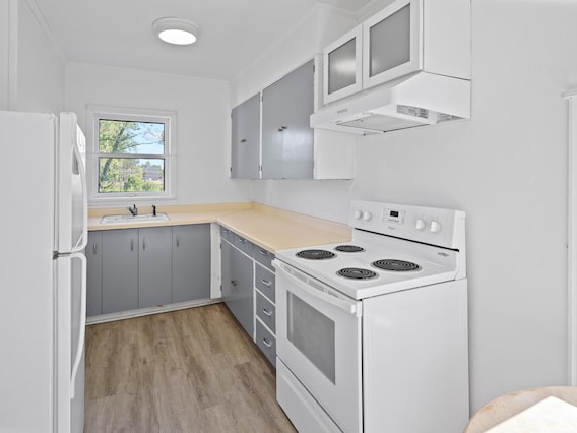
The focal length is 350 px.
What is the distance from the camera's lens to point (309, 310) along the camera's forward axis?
1.68m

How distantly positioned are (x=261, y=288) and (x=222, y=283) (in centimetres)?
112

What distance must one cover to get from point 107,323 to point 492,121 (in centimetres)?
331

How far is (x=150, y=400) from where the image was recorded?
2.05m

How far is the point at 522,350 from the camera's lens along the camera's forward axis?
4.72 feet

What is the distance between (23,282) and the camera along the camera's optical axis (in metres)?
1.14

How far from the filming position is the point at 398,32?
159cm

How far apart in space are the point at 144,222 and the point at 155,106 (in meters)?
1.34

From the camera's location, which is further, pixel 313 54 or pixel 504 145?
pixel 313 54

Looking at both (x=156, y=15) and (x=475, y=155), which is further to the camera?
(x=156, y=15)

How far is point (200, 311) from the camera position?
342cm

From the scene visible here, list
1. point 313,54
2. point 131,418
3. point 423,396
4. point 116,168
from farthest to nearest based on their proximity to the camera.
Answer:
point 116,168 → point 313,54 → point 131,418 → point 423,396

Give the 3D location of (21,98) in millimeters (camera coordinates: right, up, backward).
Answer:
(-1508, 669, -1927)

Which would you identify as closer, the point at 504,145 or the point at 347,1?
the point at 504,145

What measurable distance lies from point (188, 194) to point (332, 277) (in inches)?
112

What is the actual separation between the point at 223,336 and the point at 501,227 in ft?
7.28

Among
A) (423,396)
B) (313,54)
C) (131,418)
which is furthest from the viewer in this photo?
(313,54)

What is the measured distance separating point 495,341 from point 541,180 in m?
0.71

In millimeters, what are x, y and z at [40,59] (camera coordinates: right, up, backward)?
(-1713, 1082, -2352)

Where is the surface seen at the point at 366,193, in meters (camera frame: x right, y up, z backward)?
(0.51, 0.15, -2.29)

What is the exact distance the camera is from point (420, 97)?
1.47 m

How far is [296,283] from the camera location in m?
1.72

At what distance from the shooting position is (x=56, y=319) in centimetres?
119
